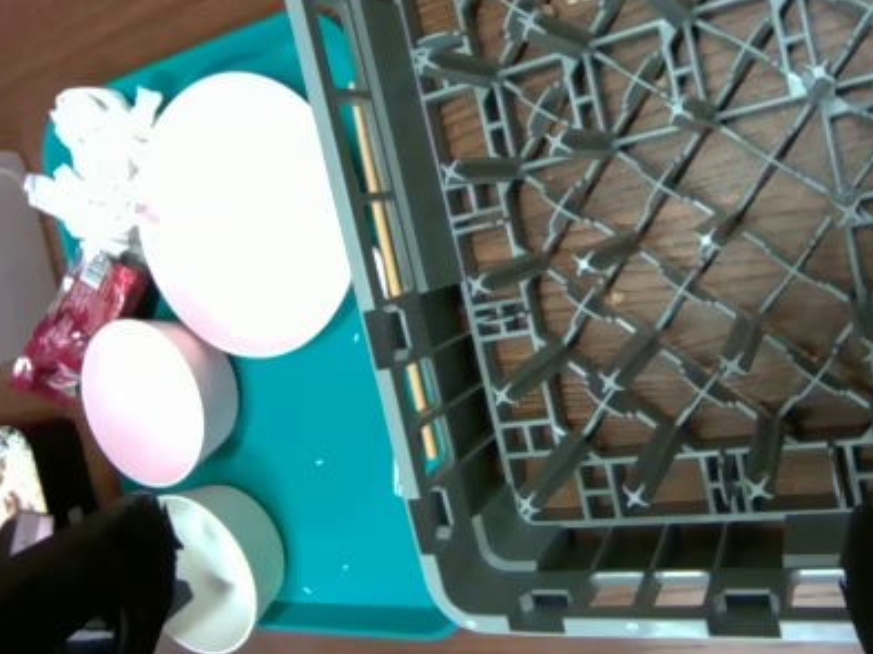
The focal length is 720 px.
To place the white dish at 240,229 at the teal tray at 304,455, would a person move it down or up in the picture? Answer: Down
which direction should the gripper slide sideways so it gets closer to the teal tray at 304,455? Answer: Left
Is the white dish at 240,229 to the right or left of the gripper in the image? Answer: Left
